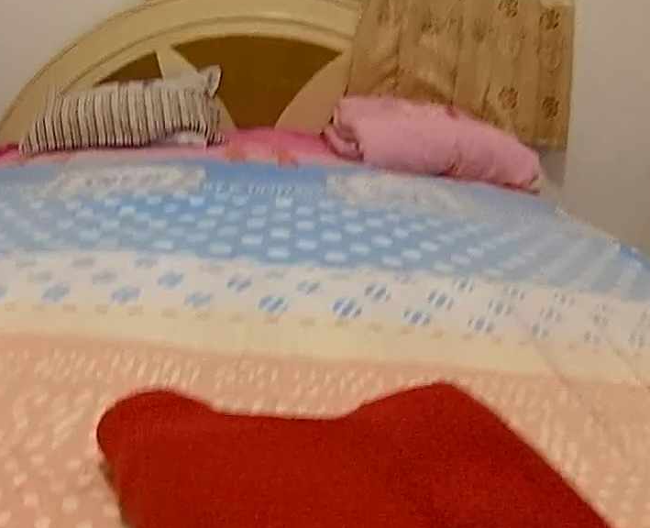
Question: How far does the camera sit from the spot at column 545, row 225?
Answer: 113.9 centimetres.

Question: Is the spot at column 179, row 330 more distant from the camera than 20 centimetres? Reply YES or NO.
Answer: YES.

Question: In this picture, how far from the camera is the spot at column 232, row 72?
Answer: 185.0 centimetres.

Question: How much farther into the scene does the spot at column 180, row 166 lie than the spot at column 528, row 240?
Answer: 30.7 centimetres.

